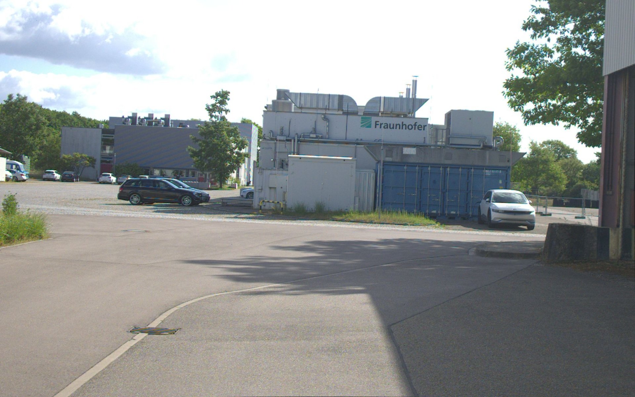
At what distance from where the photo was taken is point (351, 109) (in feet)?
212

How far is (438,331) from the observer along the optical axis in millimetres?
11888

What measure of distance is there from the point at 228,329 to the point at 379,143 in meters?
46.9

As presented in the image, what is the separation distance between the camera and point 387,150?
52400mm

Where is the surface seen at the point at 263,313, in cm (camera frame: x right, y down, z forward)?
(-62, 142, 1361)

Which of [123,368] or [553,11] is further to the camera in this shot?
[553,11]

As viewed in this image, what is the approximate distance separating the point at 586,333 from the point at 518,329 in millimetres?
746

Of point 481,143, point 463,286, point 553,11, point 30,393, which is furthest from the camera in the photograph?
point 481,143

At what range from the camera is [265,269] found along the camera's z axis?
1992 centimetres

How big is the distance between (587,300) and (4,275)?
824 cm

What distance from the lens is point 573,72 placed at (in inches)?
1185

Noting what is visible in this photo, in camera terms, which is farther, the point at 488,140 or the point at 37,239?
the point at 488,140

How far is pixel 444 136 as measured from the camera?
62.5m

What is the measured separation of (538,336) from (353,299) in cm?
394

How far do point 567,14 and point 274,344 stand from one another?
83.7 ft

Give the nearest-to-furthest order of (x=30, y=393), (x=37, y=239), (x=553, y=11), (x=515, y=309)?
(x=30, y=393), (x=515, y=309), (x=37, y=239), (x=553, y=11)

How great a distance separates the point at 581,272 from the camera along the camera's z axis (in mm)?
20499

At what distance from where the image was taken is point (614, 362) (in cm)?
1008

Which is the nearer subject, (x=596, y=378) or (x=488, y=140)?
(x=596, y=378)

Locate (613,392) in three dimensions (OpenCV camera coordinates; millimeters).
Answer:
(2263, 1491, 8603)

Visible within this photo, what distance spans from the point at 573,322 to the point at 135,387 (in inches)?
240

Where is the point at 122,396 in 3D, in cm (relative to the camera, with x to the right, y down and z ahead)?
(-143, 148, 837)

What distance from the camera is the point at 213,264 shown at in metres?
20.1
